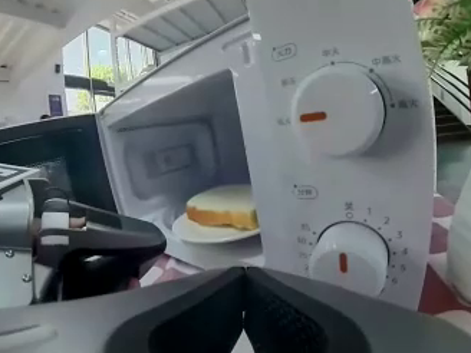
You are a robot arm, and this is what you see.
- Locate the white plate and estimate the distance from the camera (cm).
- (198, 231), 24.6 cm
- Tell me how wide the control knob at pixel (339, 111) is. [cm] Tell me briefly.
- 3.8 cm or so.
